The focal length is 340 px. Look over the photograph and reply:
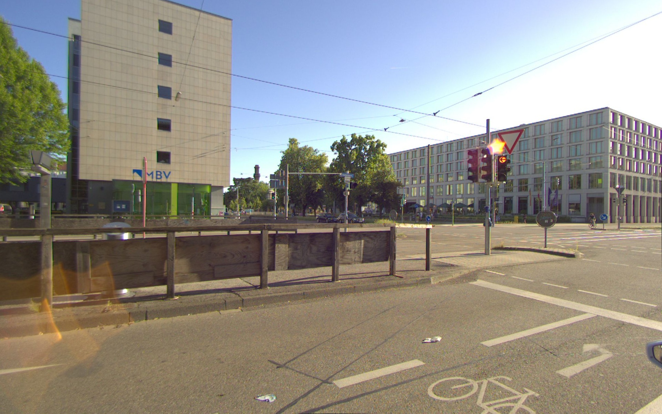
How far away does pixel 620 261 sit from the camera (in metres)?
10.2

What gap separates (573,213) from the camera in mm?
74358

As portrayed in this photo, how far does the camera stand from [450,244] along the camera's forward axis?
1484cm

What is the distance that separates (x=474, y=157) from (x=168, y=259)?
9.77m

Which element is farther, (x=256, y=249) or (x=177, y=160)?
(x=177, y=160)

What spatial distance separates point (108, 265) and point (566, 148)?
9130 cm

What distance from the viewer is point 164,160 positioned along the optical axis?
3590 centimetres

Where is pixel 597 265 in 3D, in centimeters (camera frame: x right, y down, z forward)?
(724, 149, 933)

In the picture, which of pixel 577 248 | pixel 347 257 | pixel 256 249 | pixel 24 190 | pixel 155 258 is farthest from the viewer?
pixel 24 190

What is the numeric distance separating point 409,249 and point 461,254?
2519 mm

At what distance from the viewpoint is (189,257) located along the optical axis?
5.20 m

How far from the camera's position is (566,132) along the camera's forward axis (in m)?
76.1

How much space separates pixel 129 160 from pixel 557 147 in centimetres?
8452

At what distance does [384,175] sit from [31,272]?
57.6 m

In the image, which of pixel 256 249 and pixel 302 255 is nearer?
pixel 256 249

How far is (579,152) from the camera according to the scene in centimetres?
7362

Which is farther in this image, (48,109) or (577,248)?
(48,109)

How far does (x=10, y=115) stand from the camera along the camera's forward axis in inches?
869

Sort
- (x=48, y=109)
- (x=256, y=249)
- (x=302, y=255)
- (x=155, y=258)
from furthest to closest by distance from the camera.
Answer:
(x=48, y=109)
(x=302, y=255)
(x=256, y=249)
(x=155, y=258)

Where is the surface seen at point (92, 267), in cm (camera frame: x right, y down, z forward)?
(-323, 75, 456)

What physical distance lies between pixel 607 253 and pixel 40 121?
35.2 meters

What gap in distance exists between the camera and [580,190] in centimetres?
7326

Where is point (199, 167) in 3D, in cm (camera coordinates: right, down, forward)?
(-1480, -444, 3757)
